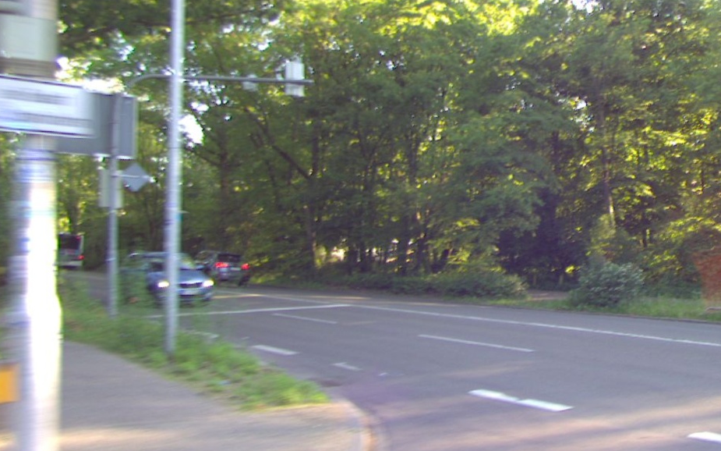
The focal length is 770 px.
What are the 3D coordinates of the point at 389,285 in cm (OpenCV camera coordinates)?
(127, 247, 3327)

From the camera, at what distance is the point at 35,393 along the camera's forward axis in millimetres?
7714

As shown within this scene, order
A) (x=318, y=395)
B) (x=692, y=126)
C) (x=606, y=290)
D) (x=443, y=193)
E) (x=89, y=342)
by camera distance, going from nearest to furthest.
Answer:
(x=318, y=395) → (x=89, y=342) → (x=606, y=290) → (x=443, y=193) → (x=692, y=126)

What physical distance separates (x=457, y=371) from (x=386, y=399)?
84.1 inches

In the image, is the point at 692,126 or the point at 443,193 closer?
the point at 443,193

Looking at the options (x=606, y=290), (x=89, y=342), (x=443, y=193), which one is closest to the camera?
(x=89, y=342)

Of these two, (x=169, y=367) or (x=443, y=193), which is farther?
(x=443, y=193)

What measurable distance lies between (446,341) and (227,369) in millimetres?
4982

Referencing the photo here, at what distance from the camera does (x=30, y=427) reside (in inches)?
262

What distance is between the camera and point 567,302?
24.7 metres

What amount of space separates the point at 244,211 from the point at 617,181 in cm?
2171

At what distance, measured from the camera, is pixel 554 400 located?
26.3ft

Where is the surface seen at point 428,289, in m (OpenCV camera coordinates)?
(2.73, 2.48, 30.89)

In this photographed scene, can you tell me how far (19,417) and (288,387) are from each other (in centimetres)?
252

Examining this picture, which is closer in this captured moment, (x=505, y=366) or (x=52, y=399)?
(x=52, y=399)

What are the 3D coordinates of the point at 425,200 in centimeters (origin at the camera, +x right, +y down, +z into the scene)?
(260, -96, 3065)

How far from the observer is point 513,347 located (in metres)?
12.6

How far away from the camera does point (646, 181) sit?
119 ft

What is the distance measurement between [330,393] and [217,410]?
56.5 inches

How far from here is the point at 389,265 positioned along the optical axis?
32979mm

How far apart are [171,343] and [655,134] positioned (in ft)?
107

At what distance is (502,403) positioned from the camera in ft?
26.3

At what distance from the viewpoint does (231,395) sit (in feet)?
27.5
